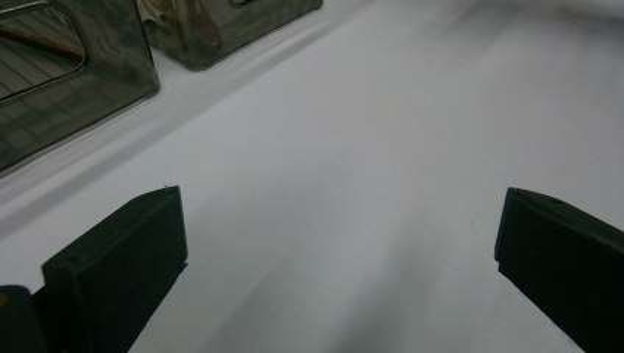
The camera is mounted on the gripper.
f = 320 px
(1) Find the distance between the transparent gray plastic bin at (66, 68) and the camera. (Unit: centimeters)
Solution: Around 19.4 centimeters
